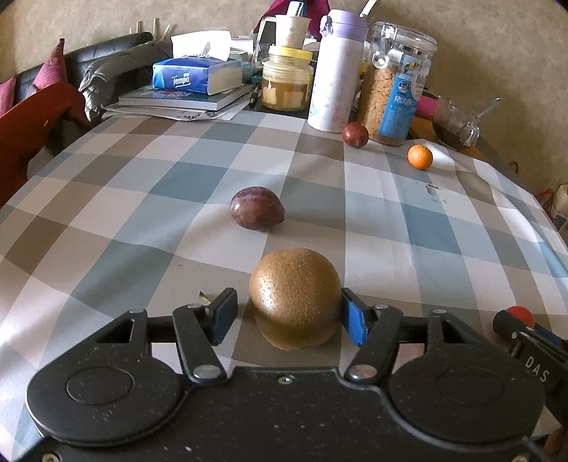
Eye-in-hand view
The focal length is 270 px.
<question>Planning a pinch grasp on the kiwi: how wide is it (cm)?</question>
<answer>about 4.7 cm</answer>
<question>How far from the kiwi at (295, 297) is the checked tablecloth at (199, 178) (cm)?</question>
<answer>about 18.6 cm</answer>
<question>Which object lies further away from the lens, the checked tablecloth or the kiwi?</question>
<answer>the checked tablecloth</answer>
